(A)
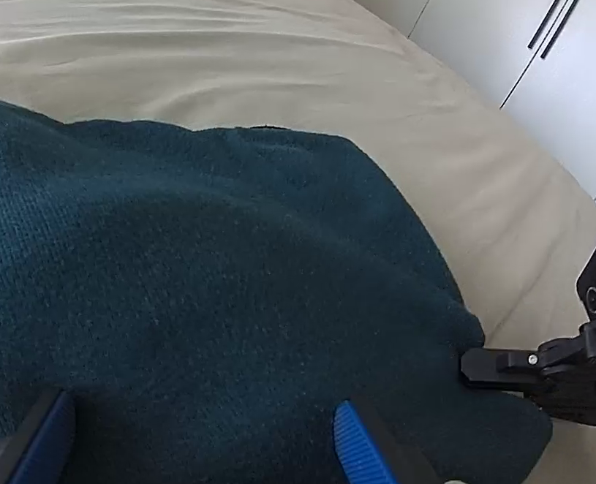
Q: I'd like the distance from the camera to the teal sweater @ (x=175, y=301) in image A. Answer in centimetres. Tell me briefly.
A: 13.7cm from the camera.
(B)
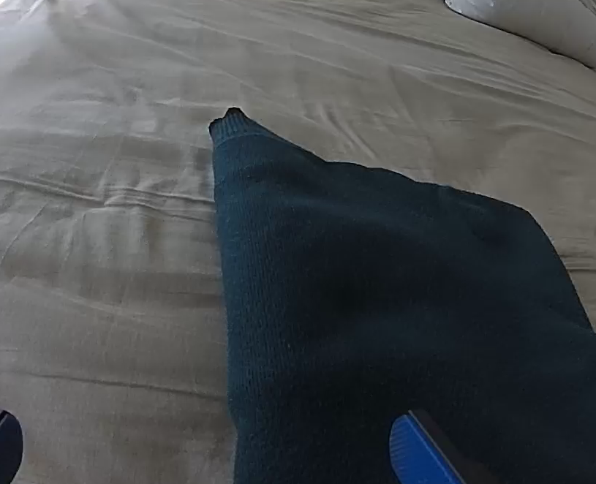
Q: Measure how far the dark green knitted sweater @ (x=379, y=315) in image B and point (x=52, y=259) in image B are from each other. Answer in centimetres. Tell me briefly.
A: ~17.9cm
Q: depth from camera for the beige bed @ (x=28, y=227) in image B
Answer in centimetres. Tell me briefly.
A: Approximately 24.0cm.
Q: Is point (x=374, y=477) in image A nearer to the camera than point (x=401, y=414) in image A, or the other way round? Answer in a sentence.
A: I'd say point (x=374, y=477) in image A.
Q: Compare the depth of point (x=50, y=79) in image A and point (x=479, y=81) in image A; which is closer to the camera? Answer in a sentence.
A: It's point (x=50, y=79) in image A.
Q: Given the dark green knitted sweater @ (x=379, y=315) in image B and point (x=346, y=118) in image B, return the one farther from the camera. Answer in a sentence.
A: Point (x=346, y=118) in image B is deeper.
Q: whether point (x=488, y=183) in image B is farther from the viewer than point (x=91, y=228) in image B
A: yes
